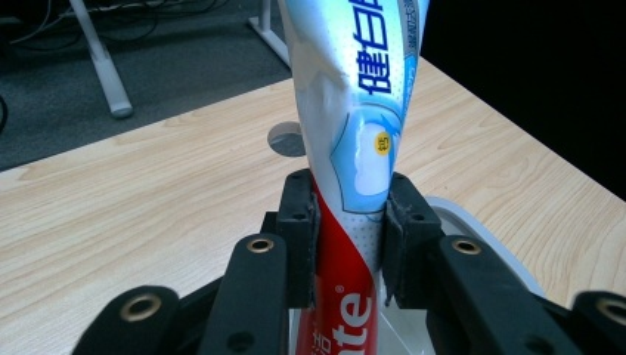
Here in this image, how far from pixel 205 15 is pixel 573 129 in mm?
1663

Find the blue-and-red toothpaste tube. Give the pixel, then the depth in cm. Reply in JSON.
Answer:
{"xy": [355, 111], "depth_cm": 8.4}

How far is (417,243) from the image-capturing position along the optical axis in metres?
0.077

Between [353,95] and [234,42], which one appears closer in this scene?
[353,95]

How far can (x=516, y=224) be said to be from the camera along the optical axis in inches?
11.54

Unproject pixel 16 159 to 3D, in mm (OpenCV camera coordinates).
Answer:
(-927, -60, 995)

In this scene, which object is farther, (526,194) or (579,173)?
(579,173)

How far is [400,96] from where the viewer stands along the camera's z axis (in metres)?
0.086

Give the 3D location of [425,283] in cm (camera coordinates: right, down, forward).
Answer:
(2.7, 2.5, 7.7)

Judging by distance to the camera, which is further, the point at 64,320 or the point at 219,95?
the point at 219,95

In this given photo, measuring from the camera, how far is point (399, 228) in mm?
78

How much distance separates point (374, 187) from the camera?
0.284 ft

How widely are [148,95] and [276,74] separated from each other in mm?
527

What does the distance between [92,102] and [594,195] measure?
1.423 metres

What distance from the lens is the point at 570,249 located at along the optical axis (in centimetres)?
28.5

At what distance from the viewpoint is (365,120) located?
8.4 centimetres

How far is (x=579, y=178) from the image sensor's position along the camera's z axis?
0.341 m

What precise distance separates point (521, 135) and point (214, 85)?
1.194m
